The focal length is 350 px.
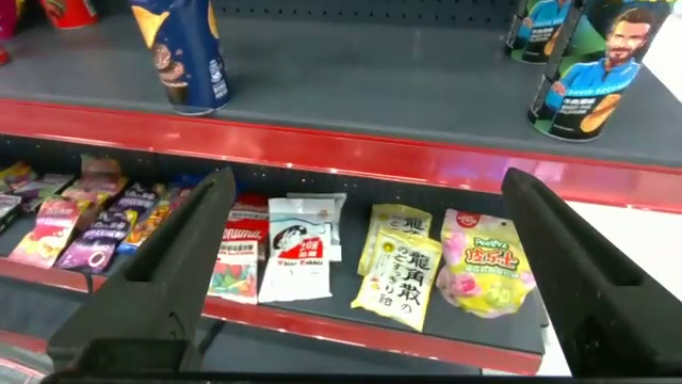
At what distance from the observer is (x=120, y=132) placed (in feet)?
1.257

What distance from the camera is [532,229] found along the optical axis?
110mm

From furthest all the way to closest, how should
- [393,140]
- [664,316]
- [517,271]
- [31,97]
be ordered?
1. [517,271]
2. [31,97]
3. [393,140]
4. [664,316]

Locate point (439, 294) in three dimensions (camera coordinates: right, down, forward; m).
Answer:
(0.186, 0.190, 0.664)

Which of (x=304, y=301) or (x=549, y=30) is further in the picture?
(x=304, y=301)

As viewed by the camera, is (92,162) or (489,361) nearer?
(489,361)

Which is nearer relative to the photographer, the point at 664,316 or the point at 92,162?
the point at 664,316

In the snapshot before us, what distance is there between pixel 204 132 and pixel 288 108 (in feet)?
0.293

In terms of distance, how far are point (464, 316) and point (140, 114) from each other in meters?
0.597

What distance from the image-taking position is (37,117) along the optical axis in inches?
15.58

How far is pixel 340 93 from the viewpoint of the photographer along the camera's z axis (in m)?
0.384

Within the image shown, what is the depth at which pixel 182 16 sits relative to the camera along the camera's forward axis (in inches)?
11.10

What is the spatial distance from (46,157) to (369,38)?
3.183 feet

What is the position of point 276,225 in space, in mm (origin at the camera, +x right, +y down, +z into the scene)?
(-133, 65, 725)

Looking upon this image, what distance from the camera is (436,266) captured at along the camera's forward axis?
684mm

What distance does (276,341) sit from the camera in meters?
1.006

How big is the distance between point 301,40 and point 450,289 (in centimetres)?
48.7

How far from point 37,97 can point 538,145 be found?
528mm

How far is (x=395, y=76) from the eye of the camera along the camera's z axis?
415 millimetres

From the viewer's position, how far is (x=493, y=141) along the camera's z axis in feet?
1.028

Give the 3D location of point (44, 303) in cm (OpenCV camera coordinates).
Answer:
(-94.9, 34.8, 112.2)

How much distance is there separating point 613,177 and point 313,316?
0.504m

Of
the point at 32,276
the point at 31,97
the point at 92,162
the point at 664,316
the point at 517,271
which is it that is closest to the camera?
the point at 664,316
